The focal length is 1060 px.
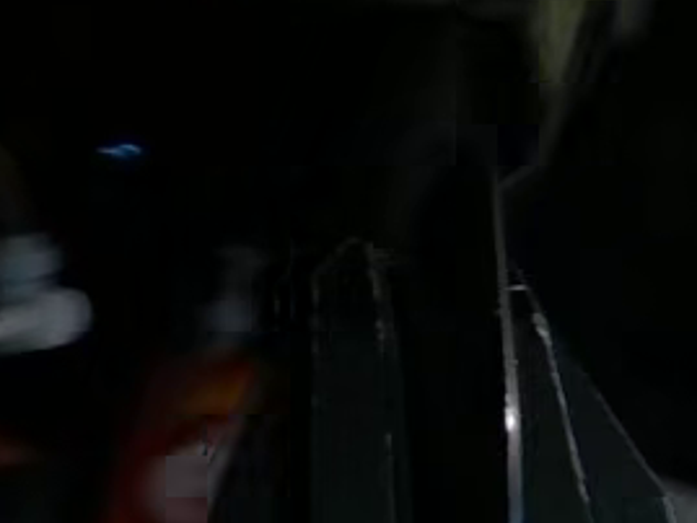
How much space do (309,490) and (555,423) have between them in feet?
0.060

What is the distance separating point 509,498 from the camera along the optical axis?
7.5cm

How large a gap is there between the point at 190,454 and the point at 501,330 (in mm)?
603

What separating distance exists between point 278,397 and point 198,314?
0.614 m

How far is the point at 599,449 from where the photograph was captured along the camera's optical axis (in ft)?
0.257

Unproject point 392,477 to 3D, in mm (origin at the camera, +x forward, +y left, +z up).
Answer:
(78, -3, -15)

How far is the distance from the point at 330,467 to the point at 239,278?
2.045ft

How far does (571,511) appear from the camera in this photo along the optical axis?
75 millimetres

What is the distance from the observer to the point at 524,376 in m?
0.083

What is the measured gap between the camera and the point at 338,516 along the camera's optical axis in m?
0.075

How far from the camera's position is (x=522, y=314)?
0.276 feet

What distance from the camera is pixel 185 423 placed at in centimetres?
66.3

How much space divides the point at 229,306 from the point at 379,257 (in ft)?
1.971

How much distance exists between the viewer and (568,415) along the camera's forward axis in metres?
0.080

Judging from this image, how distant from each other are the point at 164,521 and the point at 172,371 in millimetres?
90

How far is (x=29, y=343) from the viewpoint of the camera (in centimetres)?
49.9

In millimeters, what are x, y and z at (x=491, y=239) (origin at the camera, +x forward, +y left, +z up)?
(87, -12, 2)

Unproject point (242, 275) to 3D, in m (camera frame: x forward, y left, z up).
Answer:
(0.697, 0.070, -0.008)
